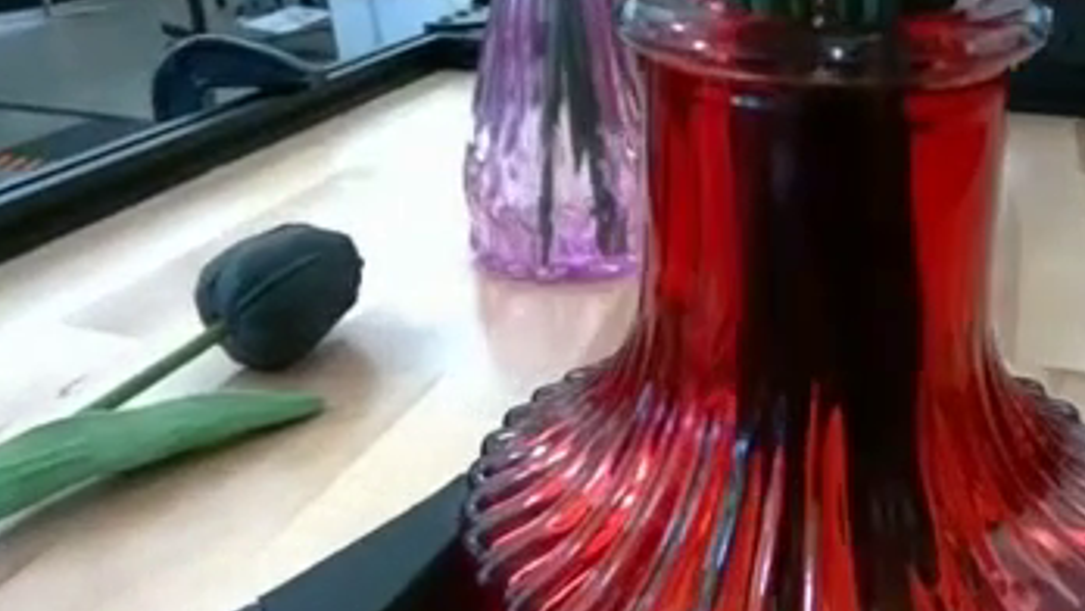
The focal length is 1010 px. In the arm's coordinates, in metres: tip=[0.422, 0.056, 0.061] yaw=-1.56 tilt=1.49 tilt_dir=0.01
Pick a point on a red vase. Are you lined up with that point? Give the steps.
Red vase: pixel (805, 531)
Going straight down, the gripper lands: below the image
Error right in the image ≈ -0.003 m
Error up in the image ≈ -0.034 m (measured in the arm's xy plane; from this camera angle, the point appears above the landing spot)
Image right, in the arm's axes = (cos(yaw), sin(yaw)) = (cos(-1.56), sin(-1.56)) = (0.011, -1.000)
Image up, in the arm's axes = (-sin(yaw), cos(yaw)) = (1.000, 0.011)
Move = error right · image right + error up · image up = -0.003 · (0.011, -1.000) + (-0.034) · (1.000, 0.011) = (-0.034, 0.003) m
New position = tip + move = (0.422, 0.056) + (-0.034, 0.003) = (0.388, 0.059) m
Distance to move = √((-0.034)² + 0.003²) = 0.034 m
Lined up (within 0.02 m)? 0.034 ≥ 0.02, so no
